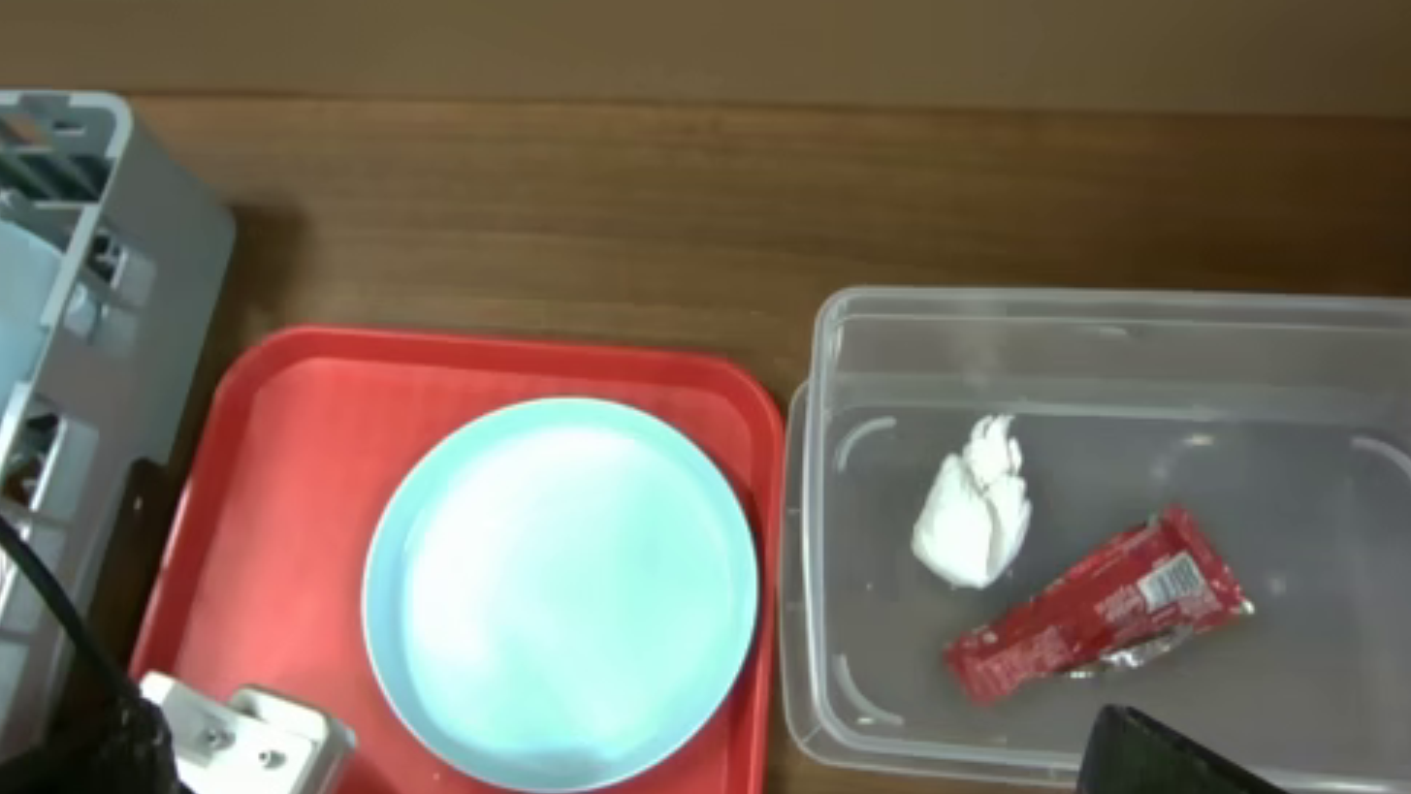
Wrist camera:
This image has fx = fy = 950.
### will need to grip the white napkin seen at column 976, row 510, how wide is it
No need to be exact.
I'd put it at 4 cm.

### Sanity check: how long is the white napkin seen at column 976, row 510 really? No need to be exact.
It's about 8 cm long.

### longest dimension the red wrapper seen at column 1095, row 606
No need to be exact.
Best guess, 13 cm.

### Looking at the red wrapper seen at column 1095, row 606, how wide is it? No need to be exact.
I'd put it at 4 cm.

### What distance separates the white napkin seen at column 976, row 510 from the camera? No need to be exact.
Approximately 42 cm.

